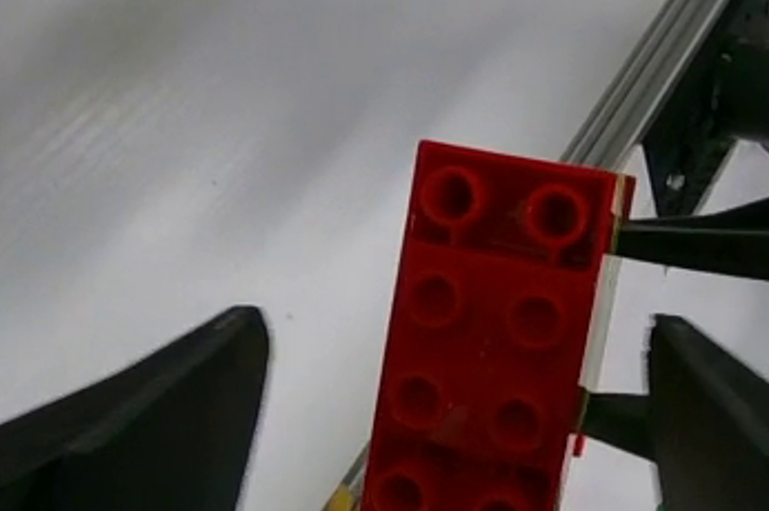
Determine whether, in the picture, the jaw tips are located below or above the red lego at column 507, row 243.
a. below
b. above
a
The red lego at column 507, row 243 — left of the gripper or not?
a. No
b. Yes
a
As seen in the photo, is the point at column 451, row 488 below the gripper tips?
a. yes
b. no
a
